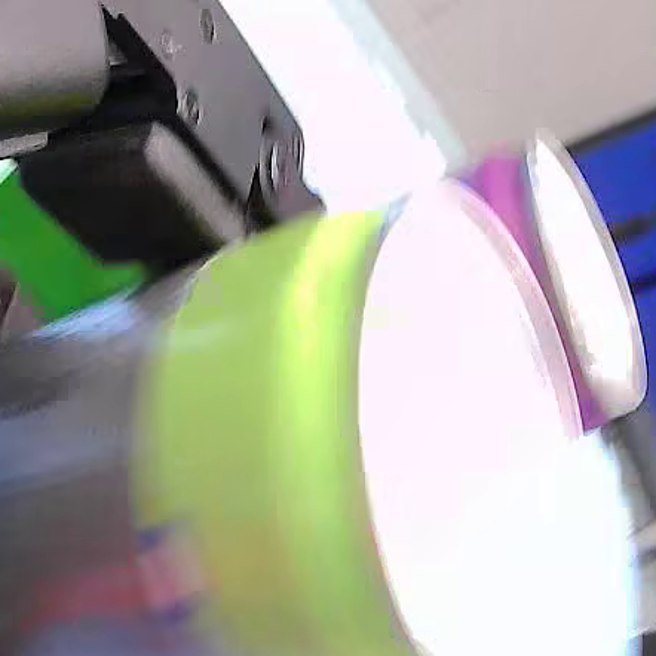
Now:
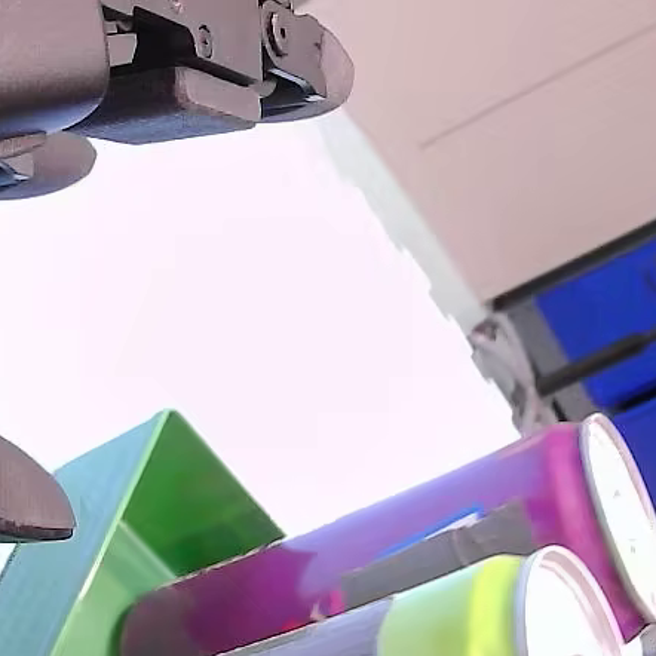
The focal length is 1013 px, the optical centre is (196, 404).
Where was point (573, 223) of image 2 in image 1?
[577, 100]
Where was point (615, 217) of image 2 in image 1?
[619, 97]
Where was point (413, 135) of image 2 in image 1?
[416, 6]
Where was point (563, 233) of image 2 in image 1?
[567, 110]
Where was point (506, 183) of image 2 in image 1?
[510, 57]
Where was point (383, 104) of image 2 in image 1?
out of view
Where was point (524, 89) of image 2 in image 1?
out of view
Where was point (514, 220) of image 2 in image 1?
[517, 94]
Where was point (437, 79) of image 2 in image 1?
out of view
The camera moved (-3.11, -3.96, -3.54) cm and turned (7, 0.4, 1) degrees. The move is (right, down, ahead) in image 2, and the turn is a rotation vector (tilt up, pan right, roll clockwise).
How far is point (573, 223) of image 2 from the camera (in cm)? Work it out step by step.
Same point in image 1: (577, 100)
Lens distortion: too large to triangulate
Estimated depth ≈ 232.2 cm
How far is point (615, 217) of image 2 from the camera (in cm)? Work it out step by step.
Same point in image 1: (619, 97)
Lens distortion: too large to triangulate
Estimated depth ≈ 226.8 cm
